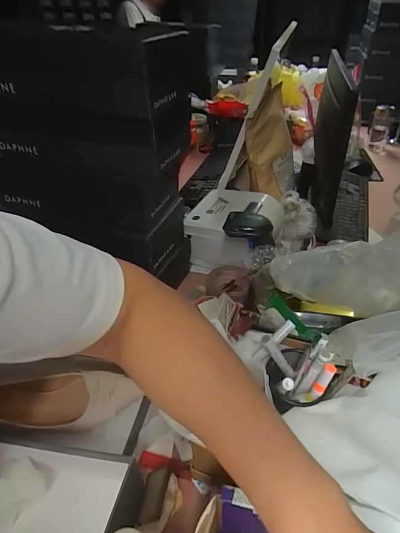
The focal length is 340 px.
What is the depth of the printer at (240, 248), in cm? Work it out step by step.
Edges: (183, 219), (283, 219)
Real size ≈ 23.1 cm
Size in pixels = 283 - 183 = 100 px
Depth = focal length × real size / size in pixels = 340 × 23.1 / 100 = 78.5 cm
